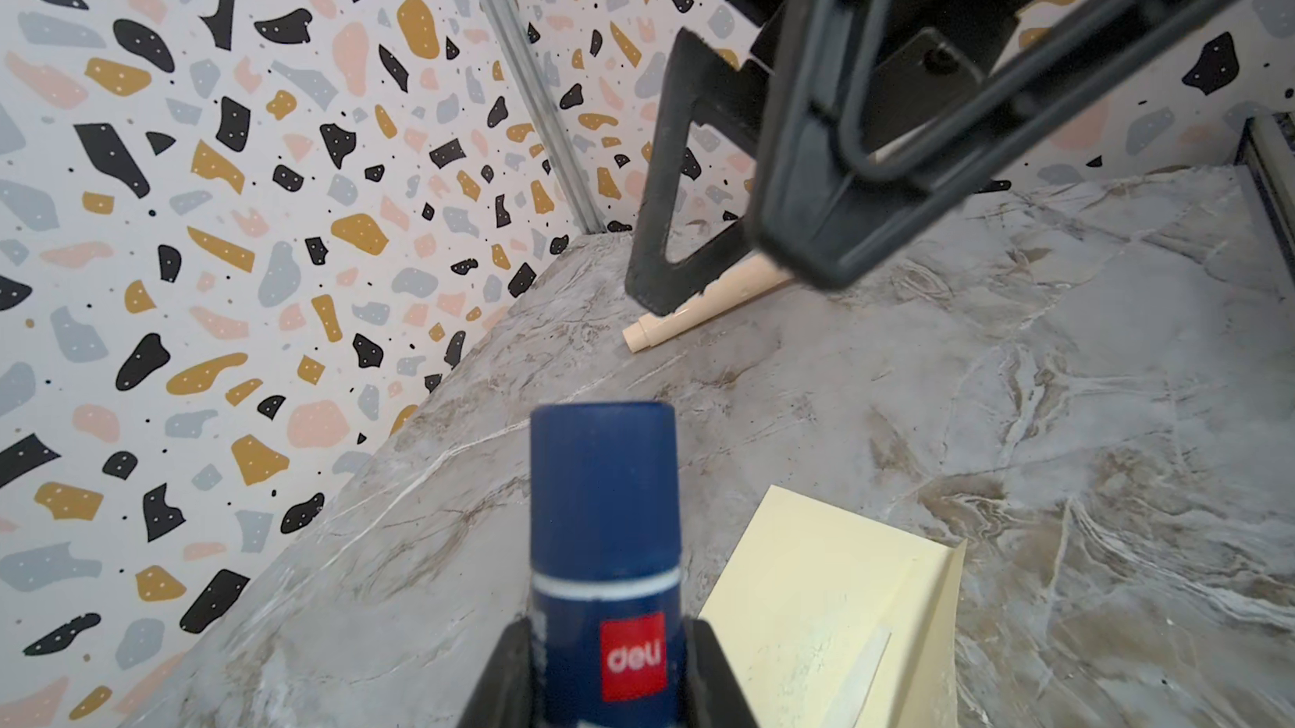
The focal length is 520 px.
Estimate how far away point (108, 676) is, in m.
0.45
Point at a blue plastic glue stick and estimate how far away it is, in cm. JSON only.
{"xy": [606, 527], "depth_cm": 7.7}
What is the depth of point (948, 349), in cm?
39.1
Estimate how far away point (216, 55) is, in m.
0.49
